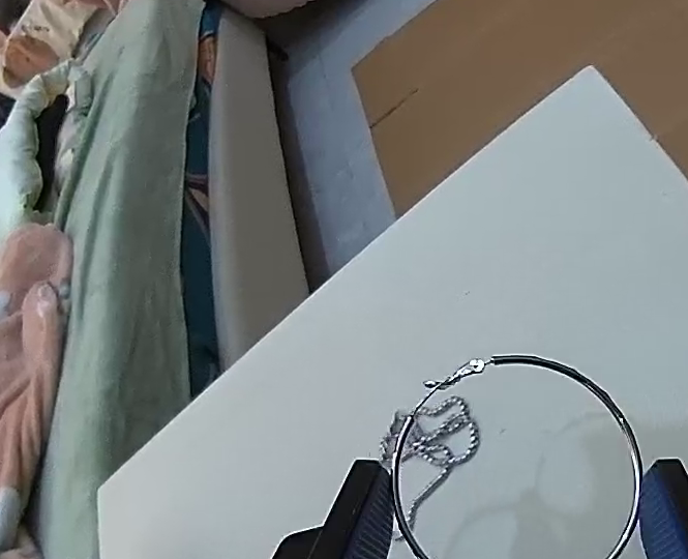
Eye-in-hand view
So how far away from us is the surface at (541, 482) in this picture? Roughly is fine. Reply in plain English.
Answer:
203 mm or so.
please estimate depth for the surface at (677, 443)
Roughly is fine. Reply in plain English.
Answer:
It's 170 mm away.
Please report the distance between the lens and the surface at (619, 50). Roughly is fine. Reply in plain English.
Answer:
It's roughly 839 mm from the lens.
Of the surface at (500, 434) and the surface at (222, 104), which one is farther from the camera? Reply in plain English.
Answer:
The surface at (222, 104) is more distant.
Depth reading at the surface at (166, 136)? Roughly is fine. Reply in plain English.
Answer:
The depth is 907 mm.
